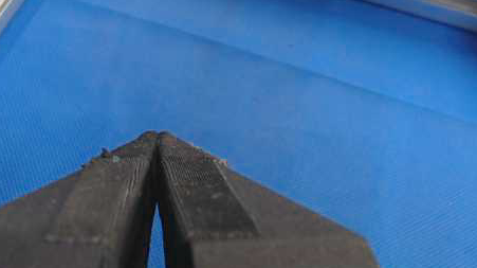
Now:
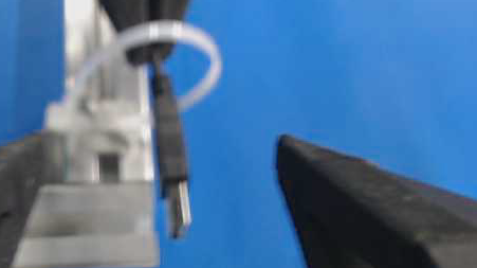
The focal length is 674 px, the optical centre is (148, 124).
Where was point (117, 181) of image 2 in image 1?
out of view
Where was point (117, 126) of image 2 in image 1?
out of view
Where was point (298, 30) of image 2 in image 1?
out of view
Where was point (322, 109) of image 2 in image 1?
out of view
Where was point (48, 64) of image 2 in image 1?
out of view
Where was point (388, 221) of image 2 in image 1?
on the gripper
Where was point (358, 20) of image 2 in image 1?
out of view
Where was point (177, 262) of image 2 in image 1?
out of view
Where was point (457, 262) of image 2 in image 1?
on the gripper
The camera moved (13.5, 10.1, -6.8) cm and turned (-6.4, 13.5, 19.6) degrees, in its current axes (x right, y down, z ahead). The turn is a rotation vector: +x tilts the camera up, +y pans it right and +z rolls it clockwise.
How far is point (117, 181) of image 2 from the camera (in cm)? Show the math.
Match in image 1: out of view, so can't triangulate
Estimated depth ≈ 22.4 cm
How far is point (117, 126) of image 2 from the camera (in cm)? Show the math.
Match in image 1: out of view, so can't triangulate
Estimated depth ≈ 22.8 cm
